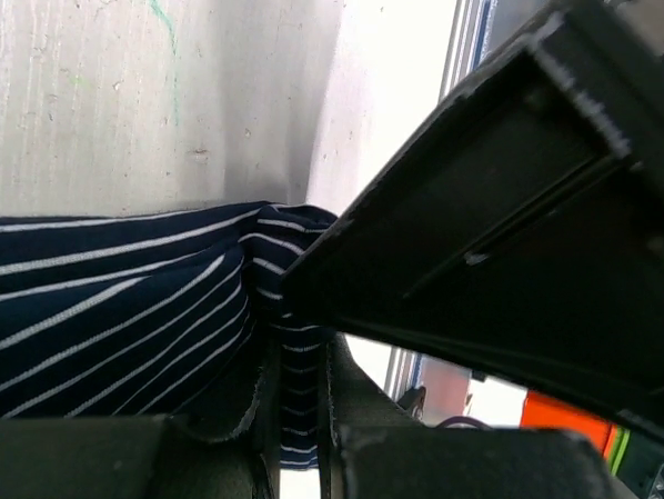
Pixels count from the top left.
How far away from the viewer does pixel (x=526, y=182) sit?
~7.7 cm

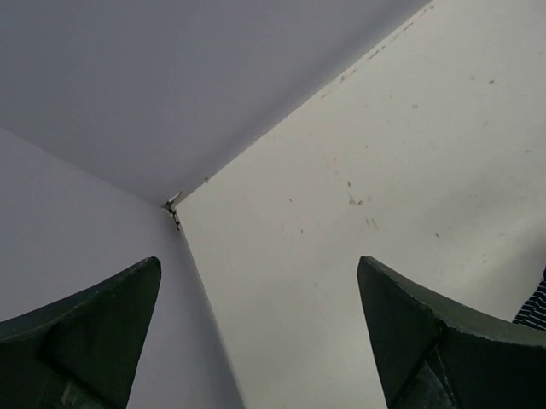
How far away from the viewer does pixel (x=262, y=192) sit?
~60.1 cm

